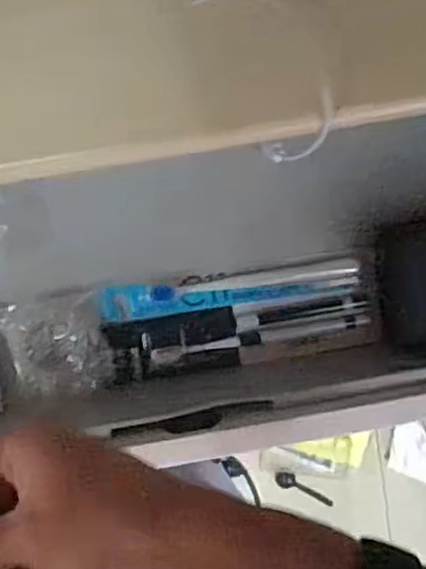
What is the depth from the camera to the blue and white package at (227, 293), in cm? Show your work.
Opposite edges: (97, 307), (360, 272)
Actual size across the view ≈ 22.1 cm
Apparent size = √((360 − 97)² + (307 − 272)²) = 265 px
Focal length ≈ 660 px
Distance from the camera = focal length × actual size / apparent size = 660 × 22.1 / 265 = 55.0 cm
